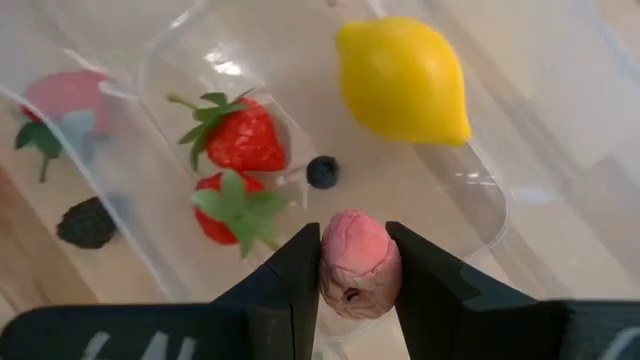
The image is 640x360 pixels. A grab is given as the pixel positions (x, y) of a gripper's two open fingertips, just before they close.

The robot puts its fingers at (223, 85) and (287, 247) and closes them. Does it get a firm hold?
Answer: Yes

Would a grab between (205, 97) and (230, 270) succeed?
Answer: Yes

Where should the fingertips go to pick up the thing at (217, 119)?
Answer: [[222, 259], [275, 94]]

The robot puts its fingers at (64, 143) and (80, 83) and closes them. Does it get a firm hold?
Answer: No

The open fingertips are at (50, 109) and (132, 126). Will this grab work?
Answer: Yes

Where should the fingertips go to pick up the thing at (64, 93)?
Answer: [[55, 173], [89, 51]]

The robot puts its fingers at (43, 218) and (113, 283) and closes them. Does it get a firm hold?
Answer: No

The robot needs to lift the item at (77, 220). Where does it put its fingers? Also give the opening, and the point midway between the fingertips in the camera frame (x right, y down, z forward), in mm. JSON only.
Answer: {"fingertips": [[64, 249], [143, 194]], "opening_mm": 53, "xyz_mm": [-113, 21, 163]}

